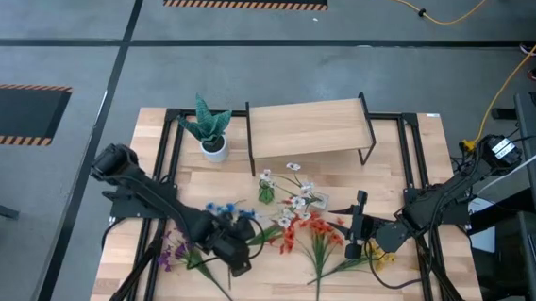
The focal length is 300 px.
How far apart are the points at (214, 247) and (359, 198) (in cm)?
39.4
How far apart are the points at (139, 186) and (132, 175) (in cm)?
2.6
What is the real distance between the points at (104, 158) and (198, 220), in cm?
25.0
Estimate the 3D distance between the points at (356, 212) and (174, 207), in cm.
46.7
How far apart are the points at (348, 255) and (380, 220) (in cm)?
12.6
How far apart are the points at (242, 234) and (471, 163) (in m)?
0.583
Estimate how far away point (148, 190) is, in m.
0.653
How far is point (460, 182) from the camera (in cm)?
70.2
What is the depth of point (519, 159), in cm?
69.2
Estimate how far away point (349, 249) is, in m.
0.799
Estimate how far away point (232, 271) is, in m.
0.793
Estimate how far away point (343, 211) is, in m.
0.841
